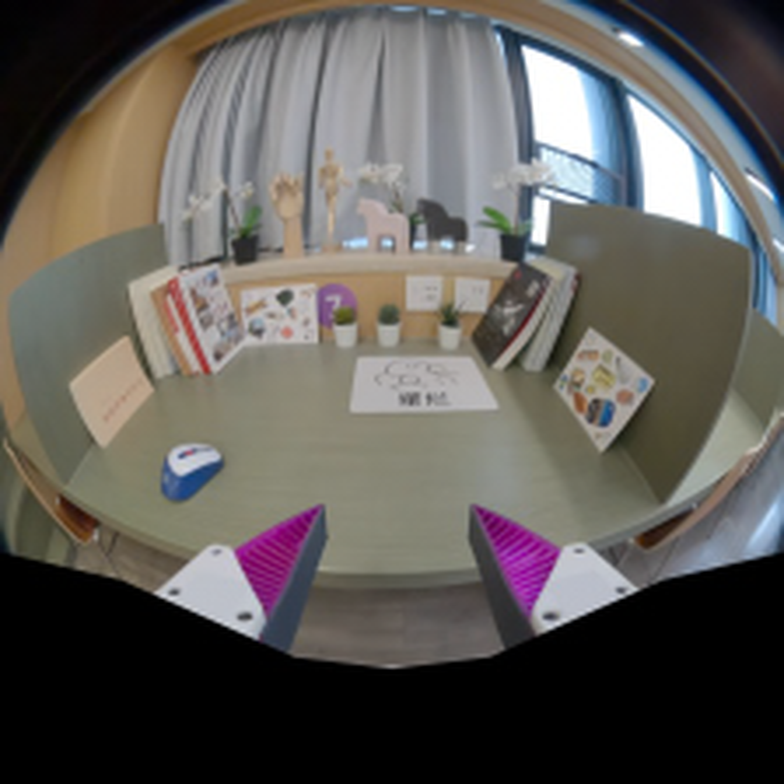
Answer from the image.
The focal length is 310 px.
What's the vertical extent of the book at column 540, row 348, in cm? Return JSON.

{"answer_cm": 23.7}

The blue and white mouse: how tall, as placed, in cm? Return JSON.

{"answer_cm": 4.2}

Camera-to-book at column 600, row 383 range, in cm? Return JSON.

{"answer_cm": 45.4}

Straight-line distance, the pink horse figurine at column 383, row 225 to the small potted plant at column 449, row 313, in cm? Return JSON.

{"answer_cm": 28.5}

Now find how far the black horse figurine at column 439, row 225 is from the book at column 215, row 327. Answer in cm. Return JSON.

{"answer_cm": 60.7}

